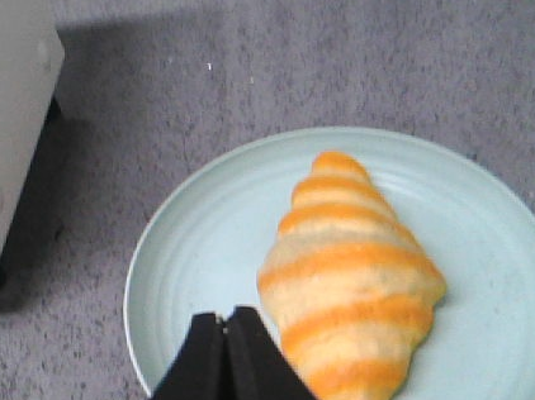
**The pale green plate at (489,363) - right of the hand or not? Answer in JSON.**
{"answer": true}

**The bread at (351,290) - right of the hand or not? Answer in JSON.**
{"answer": true}

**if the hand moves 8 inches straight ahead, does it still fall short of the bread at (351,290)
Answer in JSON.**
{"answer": false}

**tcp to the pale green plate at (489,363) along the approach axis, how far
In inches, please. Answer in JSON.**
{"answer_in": 5.4}

